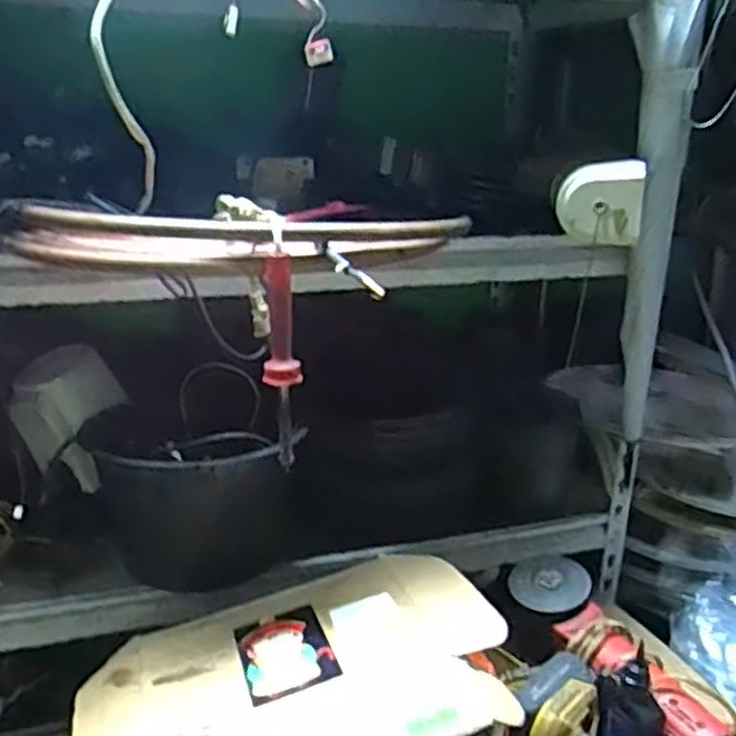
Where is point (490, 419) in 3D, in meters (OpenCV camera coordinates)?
(0.160, 0.068, 0.991)

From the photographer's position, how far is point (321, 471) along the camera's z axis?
915mm

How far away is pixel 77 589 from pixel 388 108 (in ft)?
2.58

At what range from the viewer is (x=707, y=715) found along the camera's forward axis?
740mm

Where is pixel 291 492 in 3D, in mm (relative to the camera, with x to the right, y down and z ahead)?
(-91, 148, 901)

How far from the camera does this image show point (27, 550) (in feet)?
2.78

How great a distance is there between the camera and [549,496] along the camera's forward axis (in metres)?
1.01

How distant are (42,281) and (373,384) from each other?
0.62 meters

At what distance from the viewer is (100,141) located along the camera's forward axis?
0.84 meters

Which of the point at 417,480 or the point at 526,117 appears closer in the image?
the point at 417,480

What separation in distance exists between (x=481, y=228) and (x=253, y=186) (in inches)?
10.51

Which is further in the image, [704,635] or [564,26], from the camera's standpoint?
[564,26]

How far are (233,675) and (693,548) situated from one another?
69.0cm

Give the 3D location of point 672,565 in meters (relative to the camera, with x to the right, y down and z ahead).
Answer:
(0.424, 0.275, 1.050)

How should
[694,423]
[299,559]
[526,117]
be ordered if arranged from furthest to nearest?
[526,117], [694,423], [299,559]

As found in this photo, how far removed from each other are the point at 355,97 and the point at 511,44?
0.924ft

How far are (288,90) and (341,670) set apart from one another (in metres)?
0.76

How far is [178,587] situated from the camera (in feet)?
2.84

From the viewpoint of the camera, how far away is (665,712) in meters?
0.73

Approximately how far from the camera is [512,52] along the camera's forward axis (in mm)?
1180

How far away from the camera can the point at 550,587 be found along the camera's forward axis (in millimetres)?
881

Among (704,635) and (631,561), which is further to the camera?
(631,561)

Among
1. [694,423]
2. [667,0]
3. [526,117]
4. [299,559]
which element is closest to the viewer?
[667,0]
